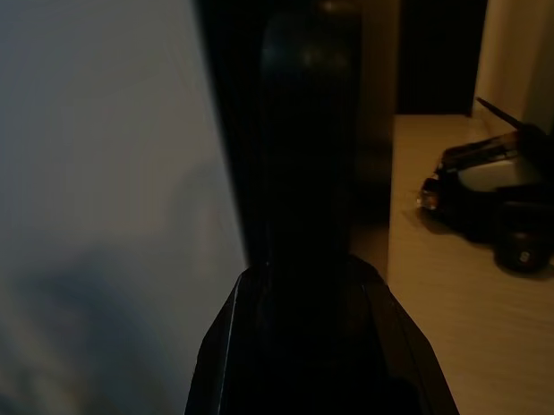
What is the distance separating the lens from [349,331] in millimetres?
70

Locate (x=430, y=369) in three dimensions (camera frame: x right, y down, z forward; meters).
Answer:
(0.029, 0.031, 0.069)

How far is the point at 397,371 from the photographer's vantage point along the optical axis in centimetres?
6.6

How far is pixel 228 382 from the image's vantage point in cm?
6.6

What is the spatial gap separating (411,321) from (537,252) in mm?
1171

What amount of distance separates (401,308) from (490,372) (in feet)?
3.140

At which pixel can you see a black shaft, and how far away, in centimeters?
(310, 152), 5.7 centimeters

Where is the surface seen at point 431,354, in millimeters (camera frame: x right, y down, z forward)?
(31, 29, 72)

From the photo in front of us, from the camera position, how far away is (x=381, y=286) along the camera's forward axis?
84 mm

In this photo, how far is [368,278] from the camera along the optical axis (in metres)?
0.085

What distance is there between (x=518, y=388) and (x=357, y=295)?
3.197 feet

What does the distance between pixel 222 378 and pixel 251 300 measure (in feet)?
0.061

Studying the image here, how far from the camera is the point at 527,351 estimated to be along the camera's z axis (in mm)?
859

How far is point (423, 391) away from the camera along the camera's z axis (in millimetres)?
64

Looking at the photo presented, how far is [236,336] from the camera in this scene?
7.4cm
